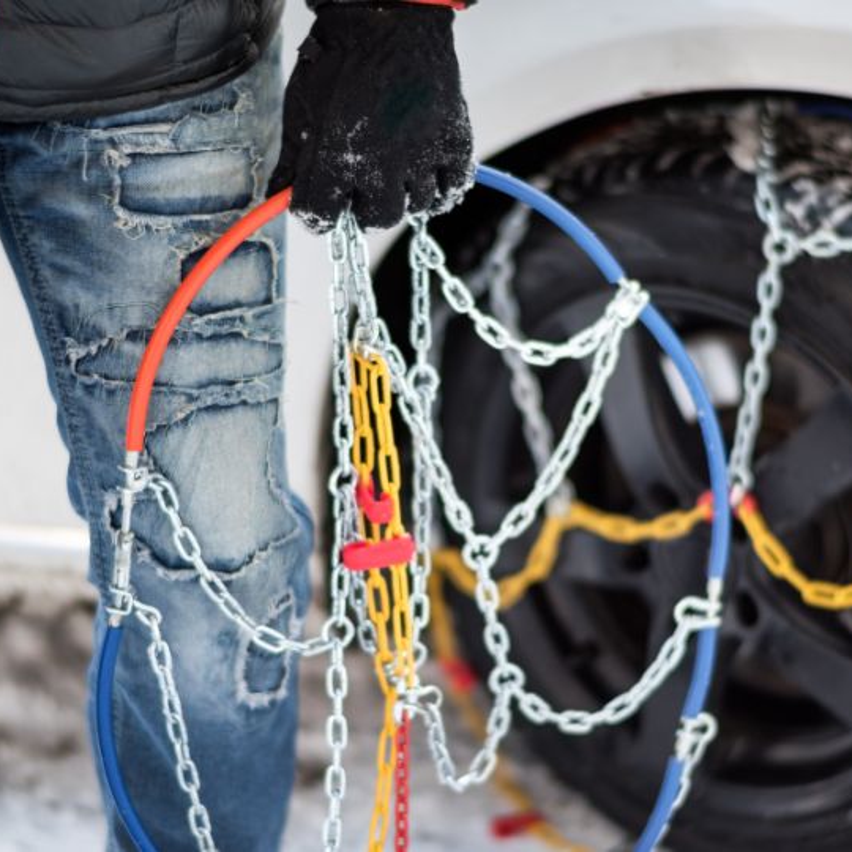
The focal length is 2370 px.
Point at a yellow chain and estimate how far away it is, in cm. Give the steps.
Pixel: (554, 541)
Endpoints: (447, 576), (706, 507)
Size in the image = √((706 − 447)² + (576 − 507)²) = 268 px
Real size ≈ 20.7 cm
Distance = focal length × real size ÷ size in the image = 2370 × 20.7 ÷ 268 = 183.1 cm
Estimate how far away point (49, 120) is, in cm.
142.0
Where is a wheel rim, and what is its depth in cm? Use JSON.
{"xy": [770, 644], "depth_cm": 177.3}
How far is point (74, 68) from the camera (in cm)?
139.6
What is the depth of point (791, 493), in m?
1.743
